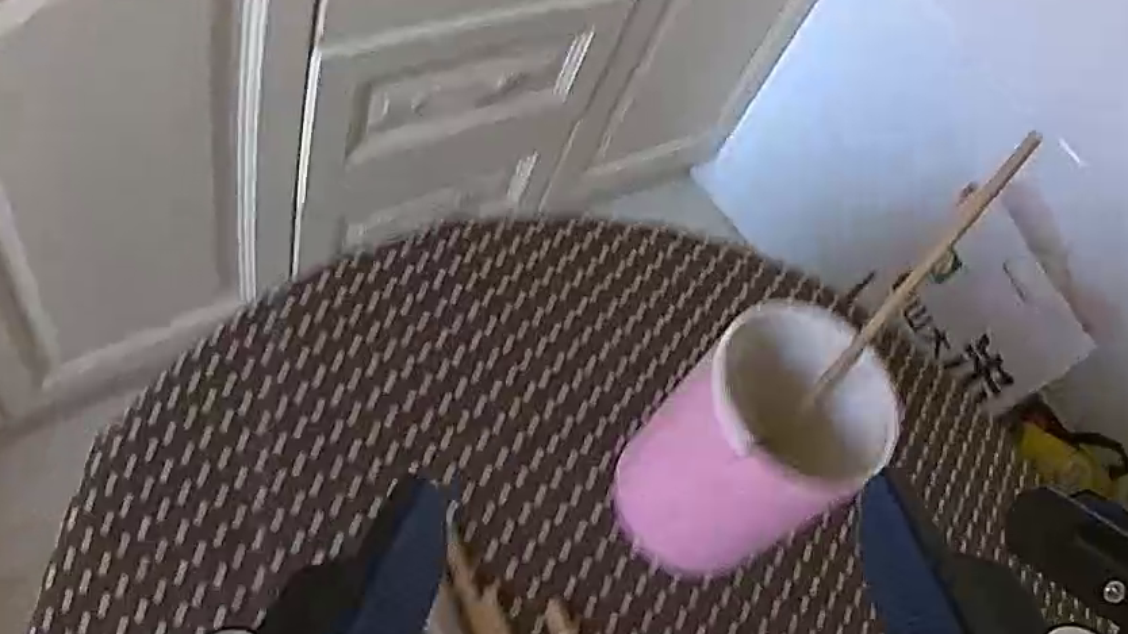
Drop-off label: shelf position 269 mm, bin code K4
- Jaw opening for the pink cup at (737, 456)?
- Probably around 7.3 cm.
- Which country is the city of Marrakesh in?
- Morocco
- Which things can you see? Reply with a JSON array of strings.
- ["cup", "wooden stick in the cup", "round patterned table", "panelled cabinet doors", "white surface", "printed packaging with dark characters", "yellow item", "gripper jaws", "wooden sticks at the bottom edge"]
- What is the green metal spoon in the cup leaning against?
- It's a wooden stick, leaning on the cup's rim.
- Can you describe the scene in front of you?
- A paper cup with a thin wooden stick in it stands on a round, dark brown woven-patterned surface, between the jaws of my gripper. Behind it are pale panelled doors, and to the right is a white surface with a piece of printed packaging and something yellow. More wooden sticks are partly visible at the bottom edge.
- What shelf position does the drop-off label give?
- The label gives a shelf position of 269 mm.
